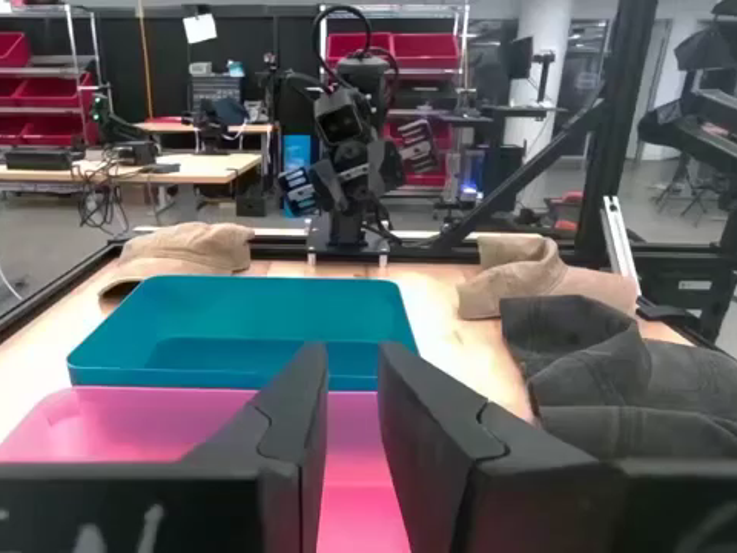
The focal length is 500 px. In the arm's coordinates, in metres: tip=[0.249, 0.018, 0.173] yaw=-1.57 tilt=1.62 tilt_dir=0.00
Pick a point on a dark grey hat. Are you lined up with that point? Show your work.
Dark grey hat: pixel (619, 432)
Where the gripper would land if lowered vertically: below the picture
Offset right in the picture ≈ 0.192 m
Offset up in the picture ≈ 0.177 m
Picture right, in the arm's axes = (cos(yaw), sin(yaw)) = (cos(-1.57), sin(-1.57)) = (0.001, -1.000)
Picture up, in the arm's axes = (-sin(yaw), cos(yaw)) = (1.000, 0.001)
Move = offset right · picture right + offset up · picture up = 0.192 · (0.001, -1.000) + 0.177 · (1.000, 0.001) = (0.177, -0.192) m
Target = tip + move = (0.249, 0.018) + (0.177, -0.192) = (0.426, -0.174) m
Distance to move = √(0.177² + (-0.192)²) = 0.261 m
Lined up (within 0.02 m)? 0.261 ≥ 0.02, so no
